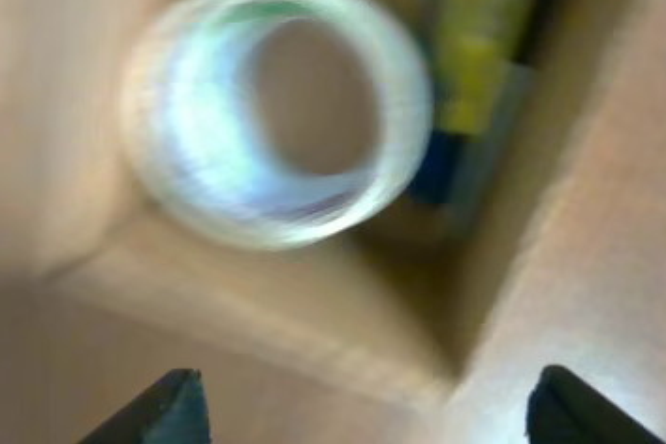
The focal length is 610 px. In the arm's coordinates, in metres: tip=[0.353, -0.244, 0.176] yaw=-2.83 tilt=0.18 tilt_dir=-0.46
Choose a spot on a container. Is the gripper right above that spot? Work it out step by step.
Container: at (251, 315)
Where the gripper would land: (425, 131)
Error right in the image ≈ -0.052 m
Error up in the image ≈ -0.043 m
Image right, in the arm's axes = (cos(yaw), sin(yaw)) = (cos(-2.83), sin(-2.83)) = (-0.952, -0.307)
Image up, in the arm's axes = (-sin(yaw), cos(yaw)) = (0.307, -0.952)
Move = error right · image right + error up · image up = -0.052 · (-0.952, -0.307) + (-0.043) · (0.307, -0.952) = (0.036, 0.057) m
New position = tip + move = (0.353, -0.244) + (0.036, 0.057) = (0.389, -0.187) m
Distance to move = √(0.036² + 0.057²) = 0.067 m
Lined up (within 0.02 m)? 0.067 ≥ 0.02, so no
